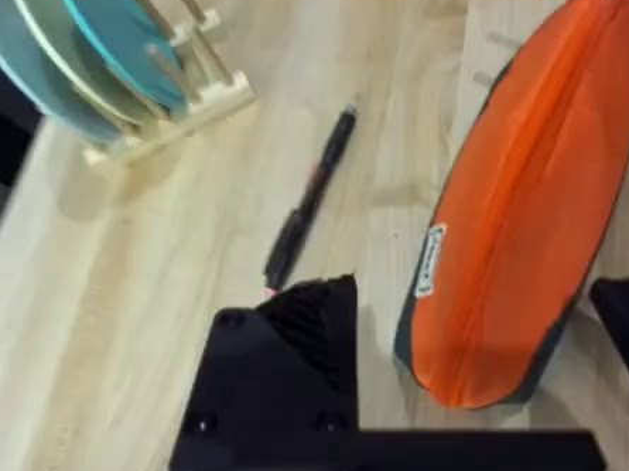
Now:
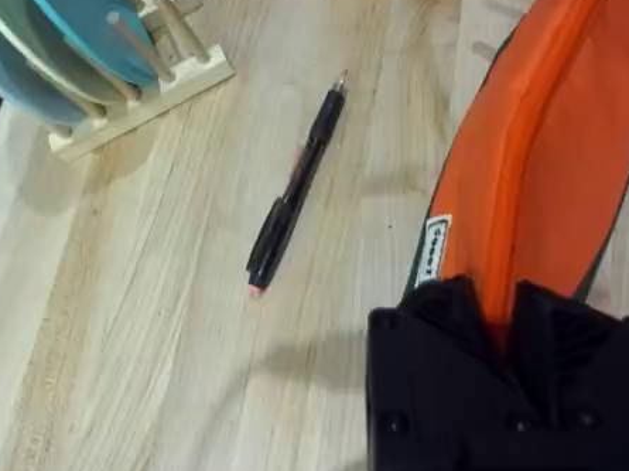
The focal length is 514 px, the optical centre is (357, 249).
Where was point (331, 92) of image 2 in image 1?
[344, 115]
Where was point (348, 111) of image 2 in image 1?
[359, 131]
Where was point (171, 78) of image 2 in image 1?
[198, 100]
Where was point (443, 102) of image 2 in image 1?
[446, 123]
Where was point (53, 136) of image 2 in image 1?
[89, 151]
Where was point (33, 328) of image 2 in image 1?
[65, 326]
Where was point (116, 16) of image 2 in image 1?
[151, 45]
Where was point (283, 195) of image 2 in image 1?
[297, 207]
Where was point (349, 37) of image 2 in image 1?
[361, 64]
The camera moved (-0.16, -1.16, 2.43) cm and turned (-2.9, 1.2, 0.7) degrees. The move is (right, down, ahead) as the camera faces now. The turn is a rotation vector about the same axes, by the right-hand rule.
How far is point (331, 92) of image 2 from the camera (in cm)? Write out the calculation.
Match in image 1: (344, 115)
Lens distortion: small
Corrected for the turn = (344, 115) rotated by (2.9, -1.2, -0.7) degrees = (331, 87)
Disparity in y = 87 − 92 = -5 px, too small to triangulate
Estimated depth ≈ 31.1 cm
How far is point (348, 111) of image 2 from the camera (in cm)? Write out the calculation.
Match in image 1: (359, 131)
Lens distortion: small
Corrected for the turn = (359, 131) rotated by (2.9, -1.2, -0.7) degrees = (347, 103)
Disparity in y = 103 − 111 = -8 px, too small to triangulate
Estimated depth ≈ 31.6 cm
